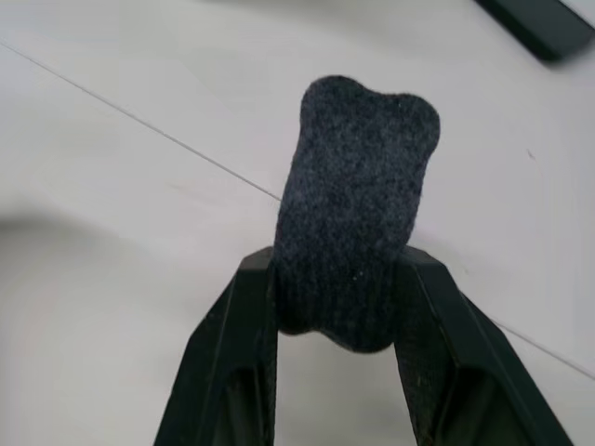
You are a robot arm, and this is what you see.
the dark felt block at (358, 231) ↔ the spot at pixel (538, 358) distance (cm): 15.9
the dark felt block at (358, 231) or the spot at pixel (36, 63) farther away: spot at pixel (36, 63)
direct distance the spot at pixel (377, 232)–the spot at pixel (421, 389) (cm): 3.3
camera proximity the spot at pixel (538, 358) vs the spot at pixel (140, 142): spot at pixel (538, 358)
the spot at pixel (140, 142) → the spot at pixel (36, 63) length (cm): 8.8
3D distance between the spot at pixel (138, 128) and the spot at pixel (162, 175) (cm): 3.6
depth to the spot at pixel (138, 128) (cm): 21.7
